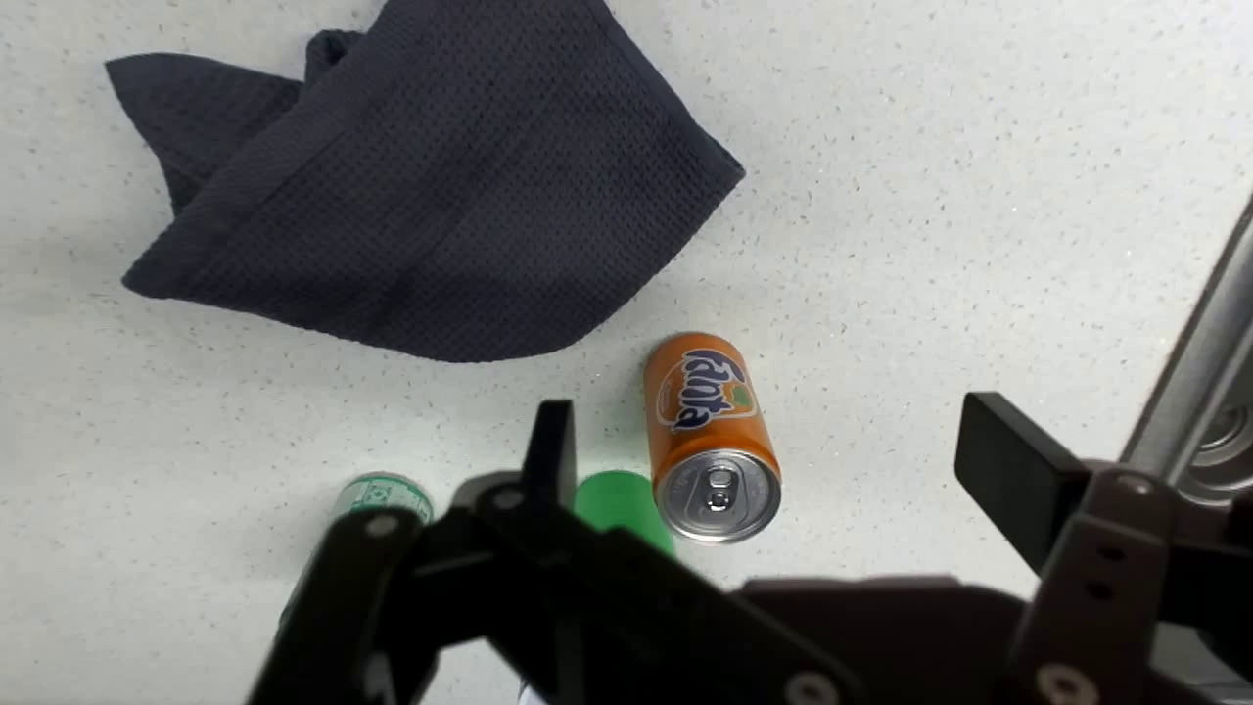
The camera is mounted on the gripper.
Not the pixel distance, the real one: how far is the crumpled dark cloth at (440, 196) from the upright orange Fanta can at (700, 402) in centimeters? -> 14.5
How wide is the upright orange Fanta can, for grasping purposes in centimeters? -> 5.2
